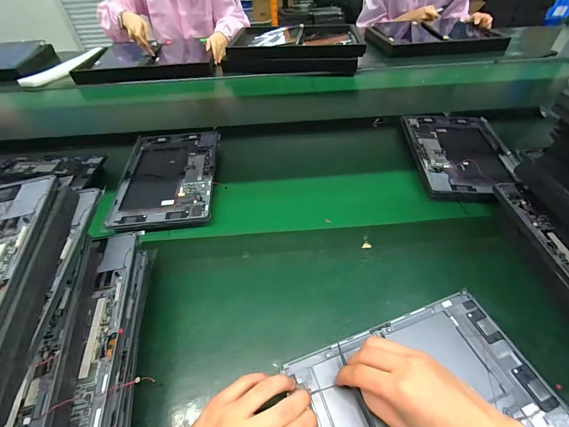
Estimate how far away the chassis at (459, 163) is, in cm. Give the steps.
Endpoints: (412, 157), (515, 157)
True span ~ 20.8 cm
Apparent span = 515 - 412 = 103 px
Focal length ~ 270 px
Depth = focal length * true span / apparent span = 270 * 20.8 / 103 = 54.5 cm
